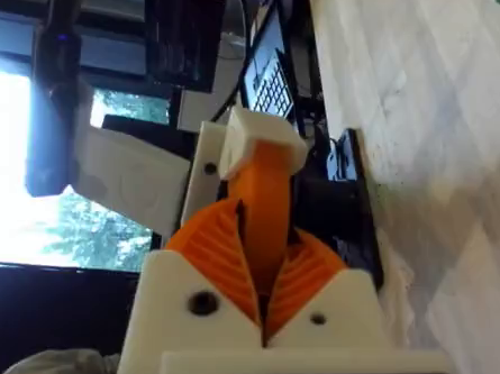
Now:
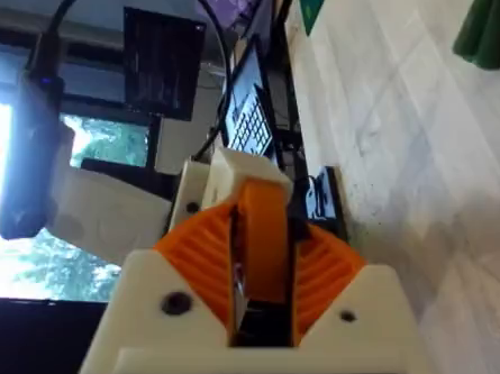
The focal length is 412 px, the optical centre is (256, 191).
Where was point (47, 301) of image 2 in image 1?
[75, 269]
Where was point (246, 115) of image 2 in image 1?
[267, 81]
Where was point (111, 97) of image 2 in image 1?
[132, 69]
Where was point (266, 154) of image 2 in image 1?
[287, 119]
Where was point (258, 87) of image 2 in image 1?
[280, 51]
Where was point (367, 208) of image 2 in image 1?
[390, 168]
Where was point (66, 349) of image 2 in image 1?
[93, 314]
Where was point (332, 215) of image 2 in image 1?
[353, 177]
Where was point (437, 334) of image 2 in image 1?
[459, 290]
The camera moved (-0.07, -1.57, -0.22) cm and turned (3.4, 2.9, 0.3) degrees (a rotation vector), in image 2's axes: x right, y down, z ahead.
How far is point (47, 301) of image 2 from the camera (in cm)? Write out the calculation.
Same point in image 1: (75, 269)
Lens distortion: small
With the camera's turn undone = (75, 269) rotated by (-3.4, -2.9, -0.3) degrees = (47, 298)
Parallax in y = 298 - 301 = -3 px, too small to triangulate
Depth ≈ 176.5 cm
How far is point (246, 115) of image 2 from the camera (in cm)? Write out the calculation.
Same point in image 1: (267, 81)
Lens distortion: small
With the camera's turn undone = (267, 81) rotated by (-3.4, -2.9, -0.3) degrees = (246, 107)
Parallax in y = 107 - 115 = -8 px, too small to triangulate
Depth ≈ 83.6 cm
